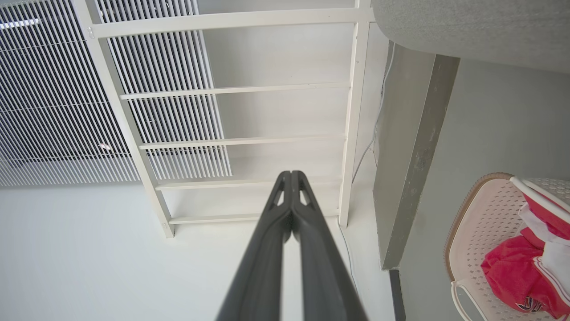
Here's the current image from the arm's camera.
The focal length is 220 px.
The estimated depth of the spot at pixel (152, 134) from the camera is 85cm.
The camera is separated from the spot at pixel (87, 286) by 97cm.
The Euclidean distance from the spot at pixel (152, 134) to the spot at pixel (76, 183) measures 67cm.
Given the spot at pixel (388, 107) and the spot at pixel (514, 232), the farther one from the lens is the spot at pixel (388, 107).
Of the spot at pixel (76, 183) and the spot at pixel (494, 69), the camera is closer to the spot at pixel (494, 69).
